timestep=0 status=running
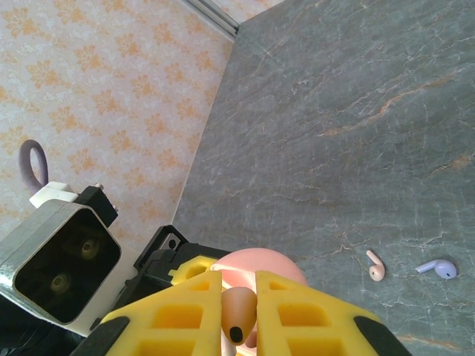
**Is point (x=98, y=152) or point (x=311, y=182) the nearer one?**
Point (x=311, y=182)

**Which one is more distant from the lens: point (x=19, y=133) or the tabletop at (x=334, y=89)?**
Point (x=19, y=133)

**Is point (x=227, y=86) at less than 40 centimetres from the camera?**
No

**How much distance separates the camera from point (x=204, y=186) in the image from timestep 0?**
Around 63 centimetres

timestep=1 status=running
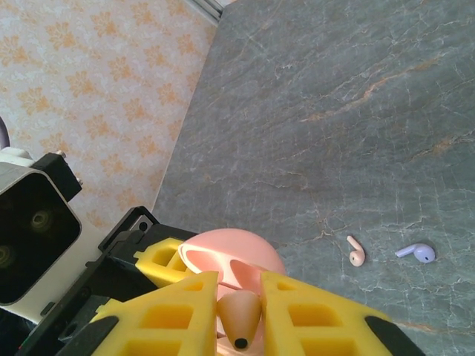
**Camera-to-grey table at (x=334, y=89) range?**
Around 40 centimetres

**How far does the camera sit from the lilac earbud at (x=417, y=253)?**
Around 26 centimetres

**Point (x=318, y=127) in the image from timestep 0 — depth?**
Around 44 centimetres

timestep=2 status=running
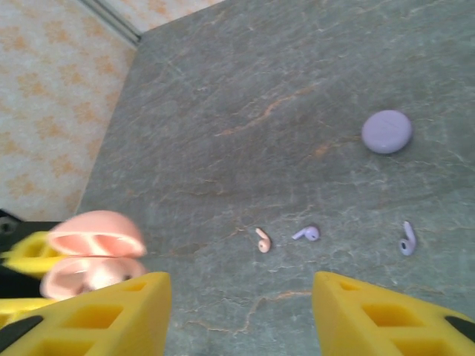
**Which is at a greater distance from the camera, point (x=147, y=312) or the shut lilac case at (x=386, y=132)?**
The shut lilac case at (x=386, y=132)

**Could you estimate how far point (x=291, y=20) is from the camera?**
Around 48 centimetres

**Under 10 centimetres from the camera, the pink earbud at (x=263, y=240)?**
No

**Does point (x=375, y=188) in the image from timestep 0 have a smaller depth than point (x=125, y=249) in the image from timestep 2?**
No

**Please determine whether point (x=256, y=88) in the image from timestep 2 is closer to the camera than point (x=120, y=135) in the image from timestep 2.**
Yes

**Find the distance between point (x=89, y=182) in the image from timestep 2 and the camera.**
Around 66 centimetres

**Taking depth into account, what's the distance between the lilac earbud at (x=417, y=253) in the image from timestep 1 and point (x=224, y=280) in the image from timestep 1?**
Around 23 centimetres

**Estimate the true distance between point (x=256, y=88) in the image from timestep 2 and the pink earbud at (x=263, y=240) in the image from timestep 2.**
Around 25 centimetres

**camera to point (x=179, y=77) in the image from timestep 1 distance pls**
Around 76 centimetres

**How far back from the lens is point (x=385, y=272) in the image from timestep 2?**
Around 29 centimetres

